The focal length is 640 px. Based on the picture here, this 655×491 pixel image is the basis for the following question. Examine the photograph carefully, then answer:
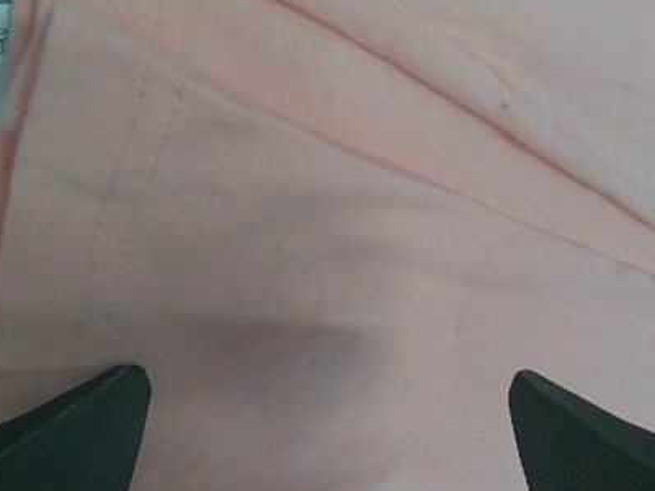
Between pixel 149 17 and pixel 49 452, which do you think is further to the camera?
pixel 149 17

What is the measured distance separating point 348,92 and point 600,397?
0.550 feet

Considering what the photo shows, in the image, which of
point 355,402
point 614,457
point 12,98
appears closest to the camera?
point 614,457

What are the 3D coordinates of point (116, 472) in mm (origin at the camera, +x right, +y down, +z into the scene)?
(-44, 47, 129)

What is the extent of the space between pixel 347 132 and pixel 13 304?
0.300 ft

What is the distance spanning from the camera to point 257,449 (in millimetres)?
170

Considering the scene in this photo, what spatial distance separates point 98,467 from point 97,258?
0.155 feet

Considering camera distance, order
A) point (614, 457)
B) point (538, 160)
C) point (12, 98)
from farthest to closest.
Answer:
1. point (538, 160)
2. point (12, 98)
3. point (614, 457)

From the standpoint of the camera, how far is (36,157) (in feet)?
0.440

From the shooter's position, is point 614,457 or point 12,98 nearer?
point 614,457

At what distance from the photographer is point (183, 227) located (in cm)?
15.3

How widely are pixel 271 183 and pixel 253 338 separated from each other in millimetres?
40

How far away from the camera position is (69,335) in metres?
0.142

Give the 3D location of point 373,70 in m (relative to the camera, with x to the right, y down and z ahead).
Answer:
(0.012, -0.046, 0.175)

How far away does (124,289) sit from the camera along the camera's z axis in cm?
14.8

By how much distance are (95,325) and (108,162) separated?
0.121 ft

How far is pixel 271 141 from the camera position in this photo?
0.531 ft

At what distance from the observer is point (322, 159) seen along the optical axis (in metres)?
0.170

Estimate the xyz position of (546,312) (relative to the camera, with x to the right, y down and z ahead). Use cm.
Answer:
(7.8, 2.4, 22.7)

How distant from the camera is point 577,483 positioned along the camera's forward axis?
0.105 meters

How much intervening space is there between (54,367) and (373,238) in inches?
3.53

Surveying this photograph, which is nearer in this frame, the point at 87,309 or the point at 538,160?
the point at 87,309

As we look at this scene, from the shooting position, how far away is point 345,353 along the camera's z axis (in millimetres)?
181
